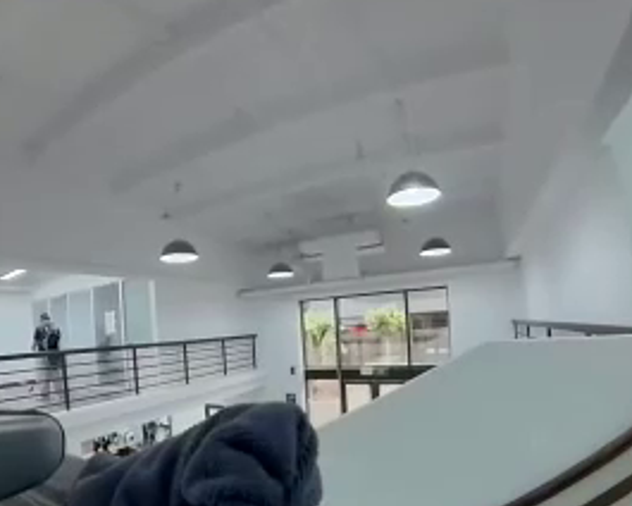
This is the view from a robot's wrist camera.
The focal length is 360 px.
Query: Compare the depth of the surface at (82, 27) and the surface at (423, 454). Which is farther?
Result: The more distant is the surface at (82, 27).
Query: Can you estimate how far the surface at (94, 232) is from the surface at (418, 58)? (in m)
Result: approx 4.78 metres
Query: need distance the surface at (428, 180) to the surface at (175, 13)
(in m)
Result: They're about 2.59 metres apart.
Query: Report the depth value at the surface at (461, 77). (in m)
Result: Its depth is about 3.69 metres.
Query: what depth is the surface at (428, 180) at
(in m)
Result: Estimated at 3.41 metres.
